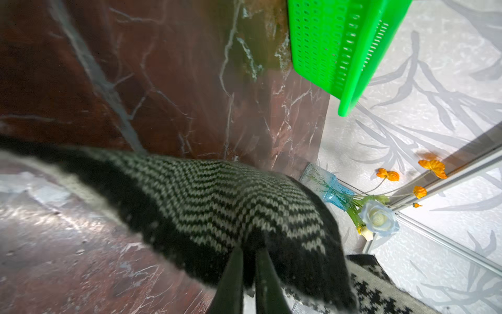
- planar fingertip move to the green basket at pixel column 342, row 32: 8.3 centimeters to the right, 11.0 centimeters up.
- fingertip plane to the green basket at pixel column 342, row 32: 12.5 centimeters.
